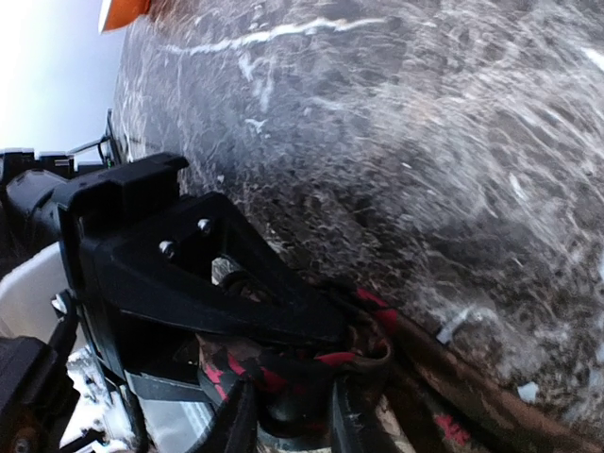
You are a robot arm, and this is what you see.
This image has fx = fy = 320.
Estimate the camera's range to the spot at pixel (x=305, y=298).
It's about 11 cm away.
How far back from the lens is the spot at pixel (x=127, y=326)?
Depth: 11 cm.
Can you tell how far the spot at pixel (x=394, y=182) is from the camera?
It's roughly 10 cm from the lens.
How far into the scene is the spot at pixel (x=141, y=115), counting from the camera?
I'd say 34 cm.
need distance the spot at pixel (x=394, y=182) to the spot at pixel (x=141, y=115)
roughly 34 cm
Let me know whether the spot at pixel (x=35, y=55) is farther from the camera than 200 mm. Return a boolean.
true
